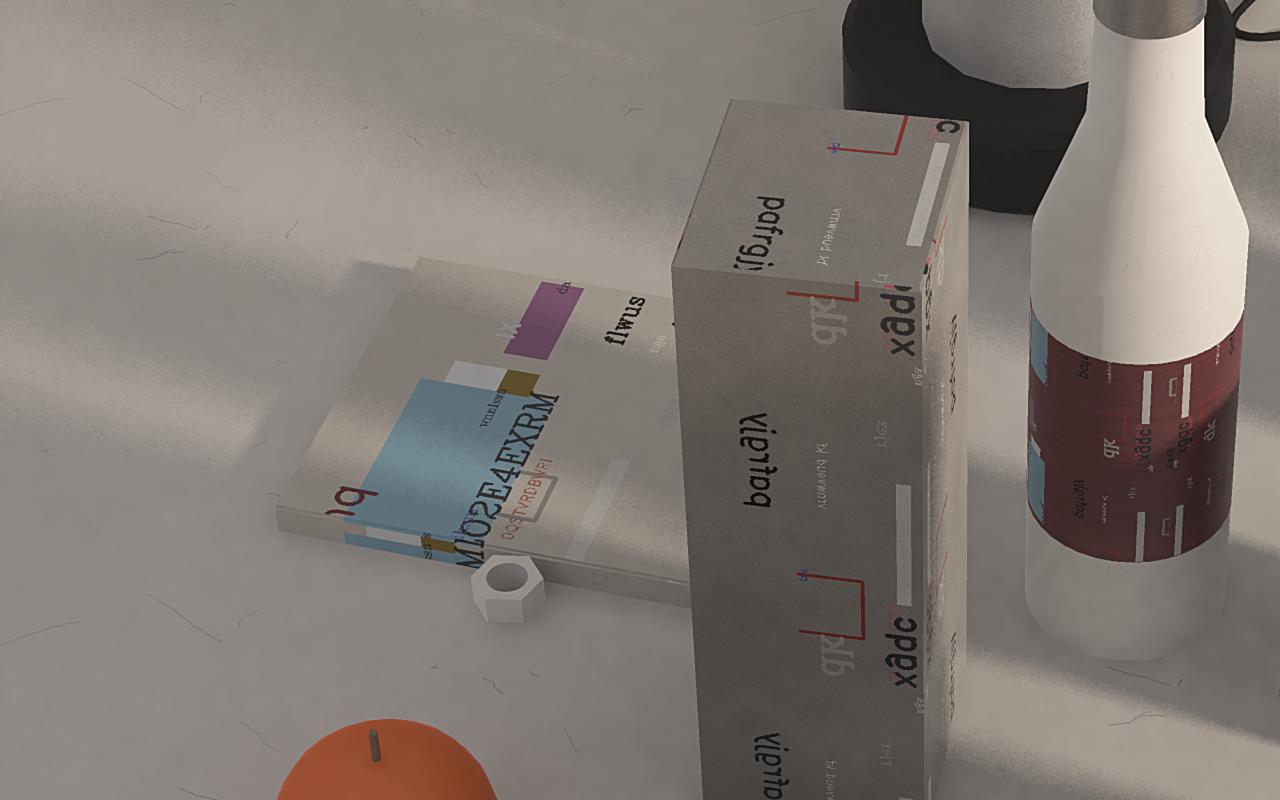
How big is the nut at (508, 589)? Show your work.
True size ≈ 2.1 cm
Edges: (472, 589), (543, 589)
Size in pixels = 543 - 472 = 71 px
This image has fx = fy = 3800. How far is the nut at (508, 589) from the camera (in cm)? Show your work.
Distance = focal length × true size / size in pixels = 3800 × 2.1 / 71 = 112.4 cm
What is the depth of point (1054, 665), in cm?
112.4
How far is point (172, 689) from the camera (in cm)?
113.6
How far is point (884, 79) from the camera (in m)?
1.29
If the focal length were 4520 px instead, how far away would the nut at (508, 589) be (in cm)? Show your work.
Distance = focal length × true size / size in pixels = 4520 × 2.1 / 71 = 133.7 cm
